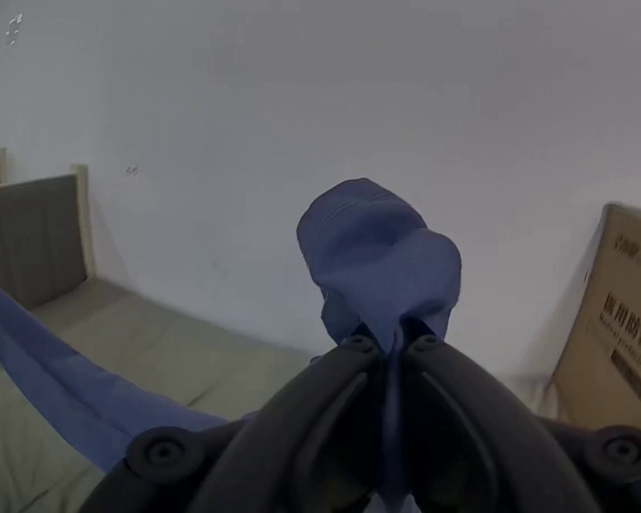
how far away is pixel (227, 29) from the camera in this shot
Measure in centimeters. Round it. 63 centimeters
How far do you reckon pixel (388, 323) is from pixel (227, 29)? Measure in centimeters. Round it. 80 centimeters
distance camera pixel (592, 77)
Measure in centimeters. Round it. 42 centimeters
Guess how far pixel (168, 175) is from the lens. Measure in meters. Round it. 0.80 meters
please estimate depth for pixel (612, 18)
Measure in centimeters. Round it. 35 centimeters
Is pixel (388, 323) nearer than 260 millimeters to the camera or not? yes
